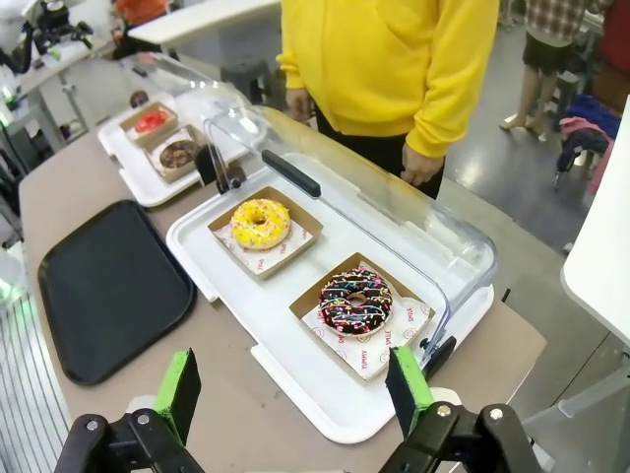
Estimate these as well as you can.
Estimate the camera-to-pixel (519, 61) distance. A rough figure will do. The depth is 284 cm.
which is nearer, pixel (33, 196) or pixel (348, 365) Closer: pixel (348, 365)
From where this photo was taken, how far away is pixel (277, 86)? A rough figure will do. Its depth is about 230 cm.
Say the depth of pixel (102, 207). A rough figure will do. It's 67 cm away.
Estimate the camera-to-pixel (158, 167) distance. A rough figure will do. Its depth is about 72 cm.
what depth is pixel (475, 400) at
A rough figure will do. Somewhere near 38 cm.
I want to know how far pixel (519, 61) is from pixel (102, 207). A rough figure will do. About 375 cm.
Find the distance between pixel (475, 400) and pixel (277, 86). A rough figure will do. 235 cm or so.
